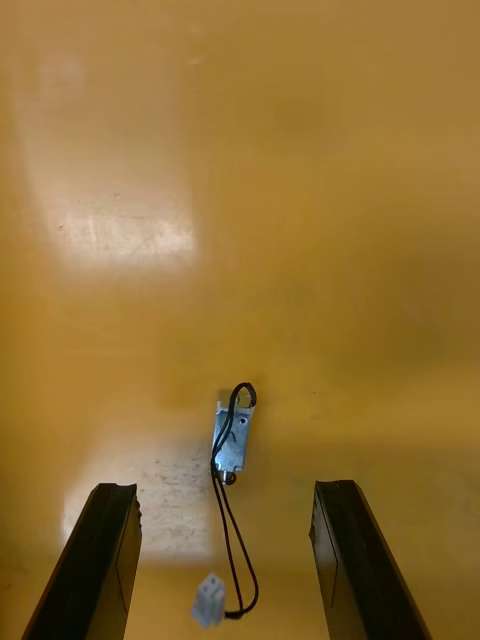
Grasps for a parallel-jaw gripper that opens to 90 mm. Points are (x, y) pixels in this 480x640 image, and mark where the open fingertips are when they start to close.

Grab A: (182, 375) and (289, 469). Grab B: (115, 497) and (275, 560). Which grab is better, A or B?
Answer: A

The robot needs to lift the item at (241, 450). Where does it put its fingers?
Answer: [[180, 418], [284, 441]]

